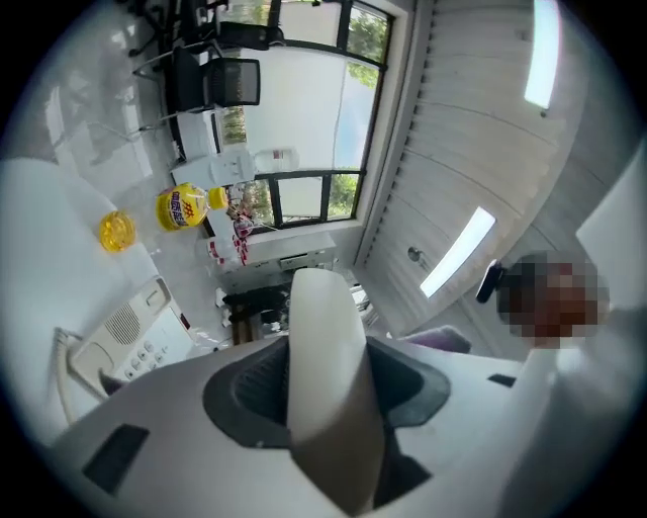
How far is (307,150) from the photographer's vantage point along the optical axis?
195.3 cm

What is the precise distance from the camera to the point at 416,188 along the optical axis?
192.4cm

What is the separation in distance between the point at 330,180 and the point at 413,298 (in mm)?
2526

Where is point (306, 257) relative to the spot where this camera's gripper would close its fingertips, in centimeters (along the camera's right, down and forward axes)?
(-29.9, -11.0, 230.6)

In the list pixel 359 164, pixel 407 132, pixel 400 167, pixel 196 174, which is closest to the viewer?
pixel 196 174

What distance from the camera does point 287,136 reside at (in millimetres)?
1715

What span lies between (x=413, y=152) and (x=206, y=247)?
3.06 meters

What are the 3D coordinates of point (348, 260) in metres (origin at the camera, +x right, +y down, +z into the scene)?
(0.580, -0.012, 3.732)

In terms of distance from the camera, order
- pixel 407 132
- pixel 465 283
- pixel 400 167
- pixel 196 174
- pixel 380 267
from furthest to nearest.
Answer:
pixel 380 267
pixel 400 167
pixel 407 132
pixel 465 283
pixel 196 174

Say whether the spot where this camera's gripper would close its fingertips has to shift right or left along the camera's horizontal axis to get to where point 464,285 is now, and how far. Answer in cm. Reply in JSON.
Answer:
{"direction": "right", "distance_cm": 158.5}

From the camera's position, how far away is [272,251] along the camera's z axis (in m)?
2.27

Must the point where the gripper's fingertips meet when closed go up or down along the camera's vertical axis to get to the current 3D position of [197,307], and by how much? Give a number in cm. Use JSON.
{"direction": "down", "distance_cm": 43.9}

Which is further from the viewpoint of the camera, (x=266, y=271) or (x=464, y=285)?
(x=266, y=271)

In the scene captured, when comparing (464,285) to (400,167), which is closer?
(464,285)

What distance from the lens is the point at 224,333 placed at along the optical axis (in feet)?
5.75

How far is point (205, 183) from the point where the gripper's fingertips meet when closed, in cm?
190.2

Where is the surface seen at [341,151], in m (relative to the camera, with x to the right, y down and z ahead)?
(0.260, -1.761, 2.110)

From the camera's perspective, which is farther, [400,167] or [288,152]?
[400,167]

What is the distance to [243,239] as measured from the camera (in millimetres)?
2292

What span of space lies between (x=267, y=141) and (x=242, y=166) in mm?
785

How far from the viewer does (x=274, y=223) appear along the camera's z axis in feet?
8.55

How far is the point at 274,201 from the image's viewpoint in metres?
2.31

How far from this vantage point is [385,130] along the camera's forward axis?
67.39 inches

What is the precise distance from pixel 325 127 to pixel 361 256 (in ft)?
8.99

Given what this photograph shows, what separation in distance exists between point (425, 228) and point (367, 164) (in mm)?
1462

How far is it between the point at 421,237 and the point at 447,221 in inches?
19.74

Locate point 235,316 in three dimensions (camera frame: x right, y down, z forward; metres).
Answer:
(-1.417, 0.871, 2.111)
